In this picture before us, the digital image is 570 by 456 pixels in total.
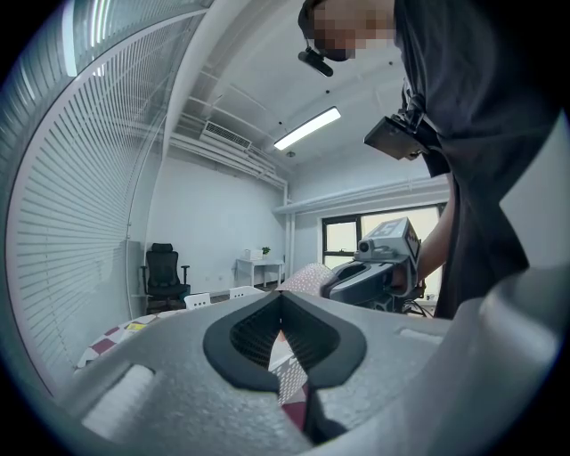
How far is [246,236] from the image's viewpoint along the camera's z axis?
10.303 ft

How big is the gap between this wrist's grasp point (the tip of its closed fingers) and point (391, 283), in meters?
0.15

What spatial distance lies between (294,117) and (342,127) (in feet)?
3.33

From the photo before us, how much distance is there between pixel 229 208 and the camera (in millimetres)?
2896

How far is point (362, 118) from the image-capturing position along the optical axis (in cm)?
195.6

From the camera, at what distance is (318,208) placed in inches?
134.14

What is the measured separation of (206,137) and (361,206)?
3.47m

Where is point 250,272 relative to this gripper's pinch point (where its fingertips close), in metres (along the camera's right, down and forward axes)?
(-0.633, 0.846, 2.395)

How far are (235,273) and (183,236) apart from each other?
1351mm

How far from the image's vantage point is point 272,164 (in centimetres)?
338.4

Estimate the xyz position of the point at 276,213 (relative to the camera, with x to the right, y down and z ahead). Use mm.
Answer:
(-184, -371, 3894)

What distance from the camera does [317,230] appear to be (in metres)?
3.35

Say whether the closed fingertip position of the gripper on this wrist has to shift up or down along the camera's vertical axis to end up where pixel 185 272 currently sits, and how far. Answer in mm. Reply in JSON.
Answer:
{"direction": "down", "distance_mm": 636}

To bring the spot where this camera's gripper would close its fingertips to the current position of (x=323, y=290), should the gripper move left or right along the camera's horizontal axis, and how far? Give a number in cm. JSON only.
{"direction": "right", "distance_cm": 4.0}

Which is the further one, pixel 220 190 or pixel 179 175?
pixel 220 190

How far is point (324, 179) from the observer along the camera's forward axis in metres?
3.17

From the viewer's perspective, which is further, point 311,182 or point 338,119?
point 311,182

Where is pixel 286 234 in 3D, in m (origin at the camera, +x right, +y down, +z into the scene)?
(0.098, 0.245, 3.773)

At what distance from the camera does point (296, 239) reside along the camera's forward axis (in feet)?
12.18

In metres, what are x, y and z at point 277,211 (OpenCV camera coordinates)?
(-0.150, -0.400, 3.683)

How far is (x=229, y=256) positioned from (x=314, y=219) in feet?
7.46

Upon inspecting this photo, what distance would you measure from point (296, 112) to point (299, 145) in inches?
34.74

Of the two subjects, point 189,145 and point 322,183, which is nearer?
point 189,145

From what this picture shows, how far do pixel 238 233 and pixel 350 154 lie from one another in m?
3.21

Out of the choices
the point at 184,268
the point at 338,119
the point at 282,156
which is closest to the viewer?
the point at 184,268

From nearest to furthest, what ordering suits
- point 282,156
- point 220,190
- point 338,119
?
point 338,119
point 220,190
point 282,156

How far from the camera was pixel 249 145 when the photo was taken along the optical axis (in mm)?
2351
